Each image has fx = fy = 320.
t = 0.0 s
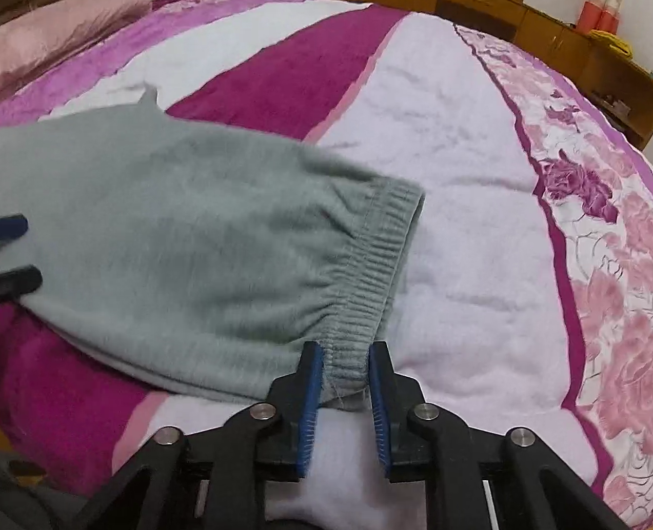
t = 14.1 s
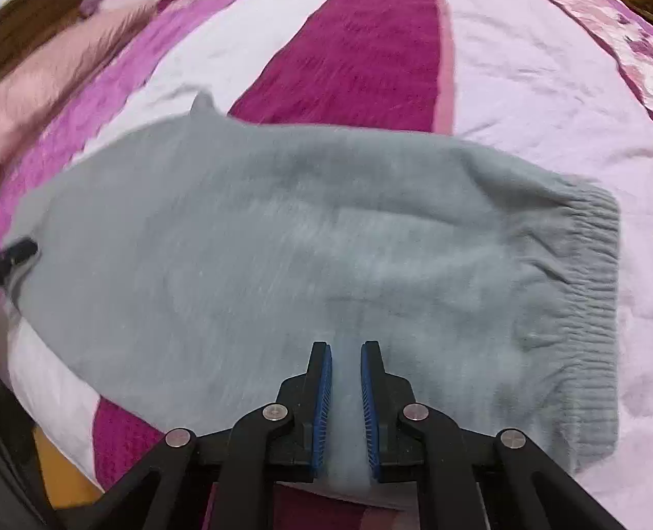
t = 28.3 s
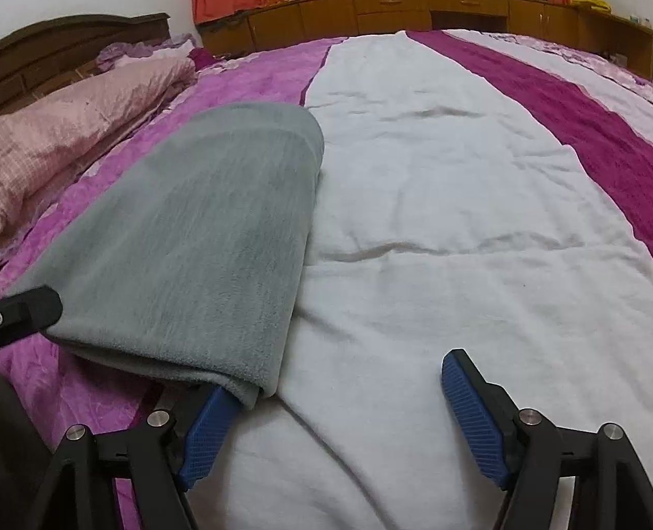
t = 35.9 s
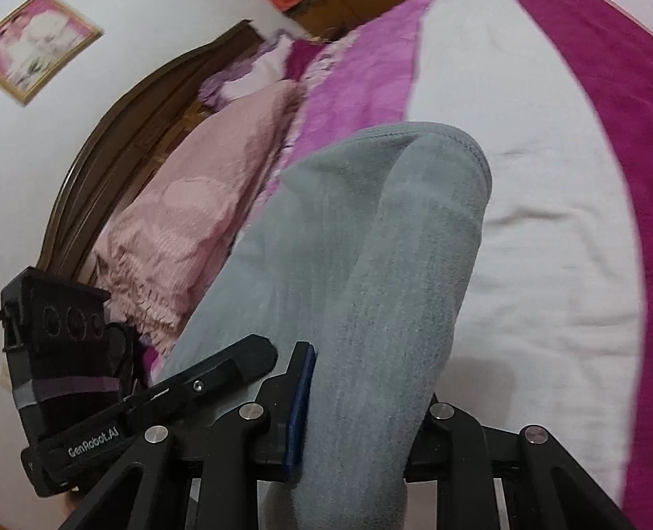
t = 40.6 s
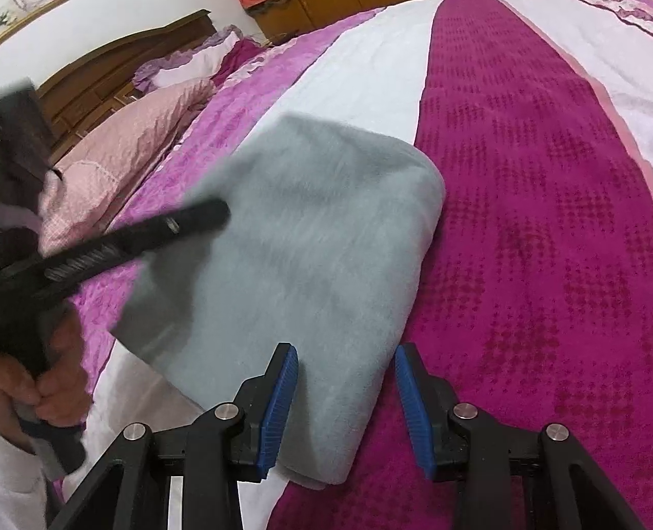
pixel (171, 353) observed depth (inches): 5.9
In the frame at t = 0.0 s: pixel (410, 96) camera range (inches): 12.3
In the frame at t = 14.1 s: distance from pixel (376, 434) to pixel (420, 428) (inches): 0.5
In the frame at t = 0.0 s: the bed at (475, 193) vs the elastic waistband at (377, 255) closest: elastic waistband
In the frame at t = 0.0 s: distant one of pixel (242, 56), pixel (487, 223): pixel (242, 56)
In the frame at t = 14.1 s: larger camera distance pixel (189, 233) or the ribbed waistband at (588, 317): pixel (189, 233)
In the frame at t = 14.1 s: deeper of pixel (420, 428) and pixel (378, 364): pixel (378, 364)
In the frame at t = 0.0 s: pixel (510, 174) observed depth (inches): 9.4
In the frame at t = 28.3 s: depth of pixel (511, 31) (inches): 59.5
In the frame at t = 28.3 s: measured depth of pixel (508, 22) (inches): 58.2
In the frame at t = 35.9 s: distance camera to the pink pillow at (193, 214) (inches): 26.7
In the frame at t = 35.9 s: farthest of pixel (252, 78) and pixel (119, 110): pixel (252, 78)
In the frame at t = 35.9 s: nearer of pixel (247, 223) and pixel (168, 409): pixel (168, 409)
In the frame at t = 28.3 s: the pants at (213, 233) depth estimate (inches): 4.9
